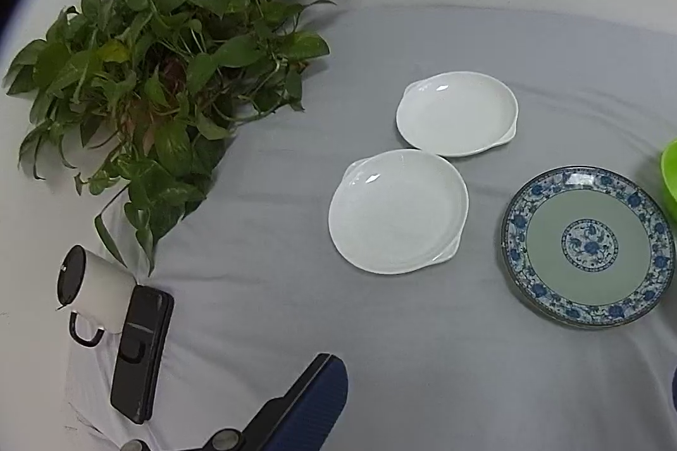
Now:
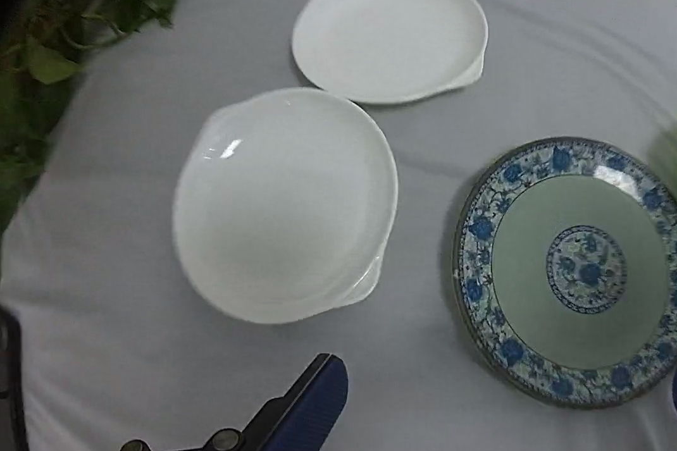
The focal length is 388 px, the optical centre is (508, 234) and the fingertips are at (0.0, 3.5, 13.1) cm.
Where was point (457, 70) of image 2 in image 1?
[501, 133]
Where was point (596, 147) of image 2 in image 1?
[591, 170]
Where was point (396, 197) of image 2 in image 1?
[467, 207]
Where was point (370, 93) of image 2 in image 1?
[448, 150]
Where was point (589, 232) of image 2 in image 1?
[590, 223]
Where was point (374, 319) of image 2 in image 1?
[453, 273]
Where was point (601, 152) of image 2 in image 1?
[595, 173]
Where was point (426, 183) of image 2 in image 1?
[486, 201]
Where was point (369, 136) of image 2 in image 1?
[450, 174]
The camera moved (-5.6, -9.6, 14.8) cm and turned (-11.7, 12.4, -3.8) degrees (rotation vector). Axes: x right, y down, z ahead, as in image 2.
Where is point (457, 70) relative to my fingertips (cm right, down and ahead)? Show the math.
Same point in image 1: (501, 133)
Lens distortion: too large to triangulate
Depth: about 27.8 cm
Right of the camera: about -3.9 cm
Down from the camera: about -12.7 cm
Offset = (right, down, depth) - fingertips = (-3.9, -12.7, 27.8) - (0.0, 3.5, 13.1) = (-3.9, -16.2, 14.7) cm
Between the fingers? no
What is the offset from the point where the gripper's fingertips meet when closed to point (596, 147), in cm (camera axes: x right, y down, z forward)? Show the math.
Same point in image 1: (591, 170)
Lens distortion: small
Without the rotation = (591, 170) rotated by (11.7, -12.4, 3.8) degrees = (515, 90)
Parallax in x = 515 - 596 = -81 px
Pixels from centre = 515 - 508 = 7 px
Depth = (focal length * move right - pixels from centre * move ahead) / parallax = (388 * (-5.6) - 7 * 14.8) / (-81) = (-2172.8 - 103.6) / (-81) = -2276.4 / (-81) = 28.1 cm
Right of the camera: about 6.7 cm
Down from the camera: about -6.6 cm
Offset = (right, down, depth) - fingertips = (6.7, -6.6, 28.1) - (0.0, 3.5, 13.1) = (6.7, -10.1, 15.0) cm
Between the fingers? no
